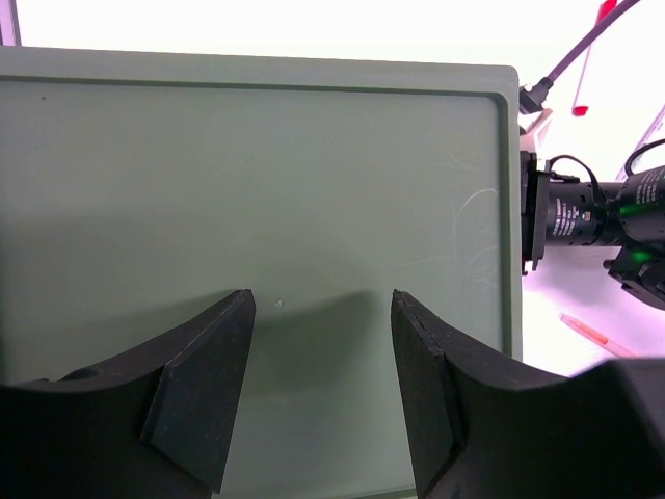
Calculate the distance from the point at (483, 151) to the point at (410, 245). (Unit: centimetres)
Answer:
4.9
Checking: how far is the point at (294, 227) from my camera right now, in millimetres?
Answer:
153
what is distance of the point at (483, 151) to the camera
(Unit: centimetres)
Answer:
16.6
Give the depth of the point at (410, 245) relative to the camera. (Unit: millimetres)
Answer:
162
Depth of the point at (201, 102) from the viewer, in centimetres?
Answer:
14.5
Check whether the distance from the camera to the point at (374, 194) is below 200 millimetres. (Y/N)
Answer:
Y
